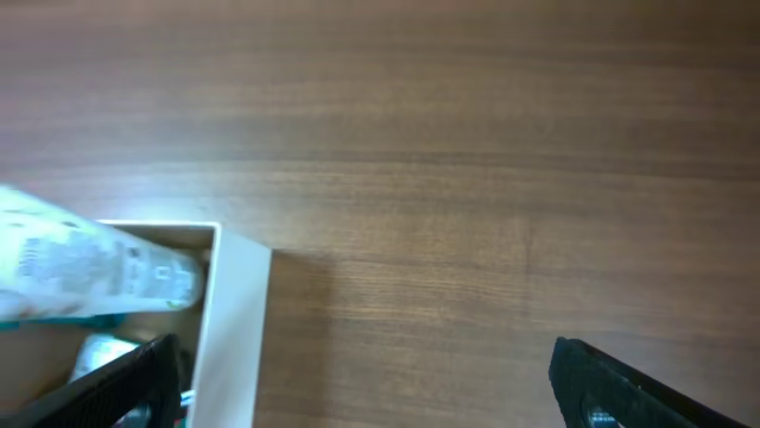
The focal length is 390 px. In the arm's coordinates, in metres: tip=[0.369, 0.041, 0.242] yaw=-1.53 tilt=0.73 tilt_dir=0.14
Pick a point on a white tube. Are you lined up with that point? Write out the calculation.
White tube: at (83, 269)
Spot straight below the gripper: (402, 337)
Offset right in the image ≈ -0.187 m
Offset up in the image ≈ 0.039 m
Image right, in the arm's axes = (cos(yaw), sin(yaw)) = (cos(-1.53), sin(-1.53)) = (0.041, -0.999)
Image up, in the arm's axes = (-sin(yaw), cos(yaw)) = (0.999, 0.041)
Move = offset right * image right + offset up * image up = -0.187 * (0.041, -0.999) + 0.039 * (0.999, 0.041) = (0.031, 0.188) m
Goal = tip + move = (0.369, 0.041) + (0.031, 0.188) = (0.400, 0.229) m
Length of the move = sqrt(0.031^2 + 0.188^2) = 0.191 m
Lined up (within 0.02 m)? 0.191 >= 0.02, so no
